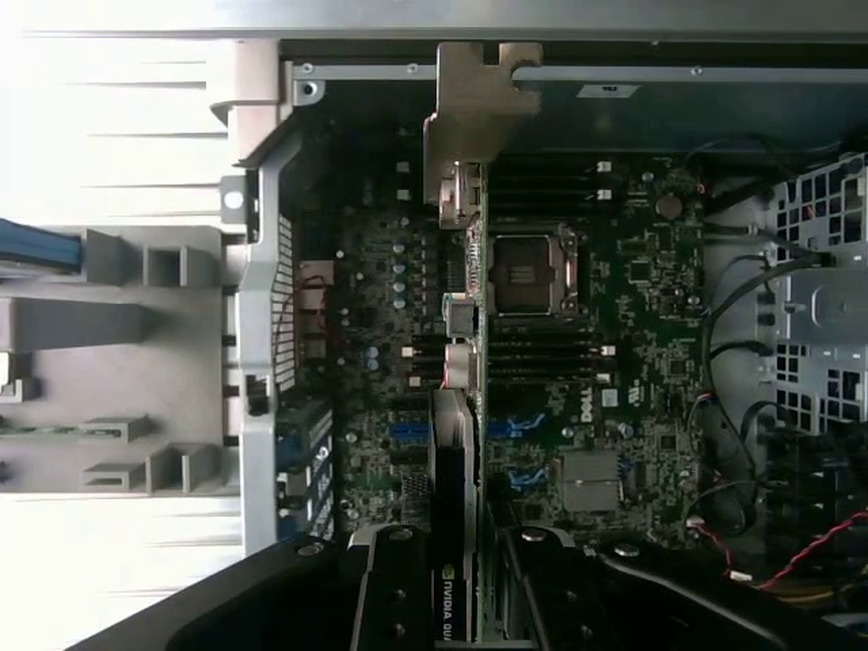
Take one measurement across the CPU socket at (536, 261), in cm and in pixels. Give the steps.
Actual span ≈ 6.3 cm
Endpoints: (536, 232), (536, 316)
Span in pixels = 316 − 232 = 84 px
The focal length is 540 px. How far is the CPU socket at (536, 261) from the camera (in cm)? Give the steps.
Distance = focal length × actual span / span in pixels = 540 × 6.3 / 84 = 40.5 cm
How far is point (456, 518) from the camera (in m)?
0.13
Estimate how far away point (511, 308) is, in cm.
40.2
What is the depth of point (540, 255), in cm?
40.3
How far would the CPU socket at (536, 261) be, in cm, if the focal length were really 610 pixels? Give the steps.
Distance = focal length × actual span / span in pixels = 610 × 6.3 / 84 = 45.8 cm
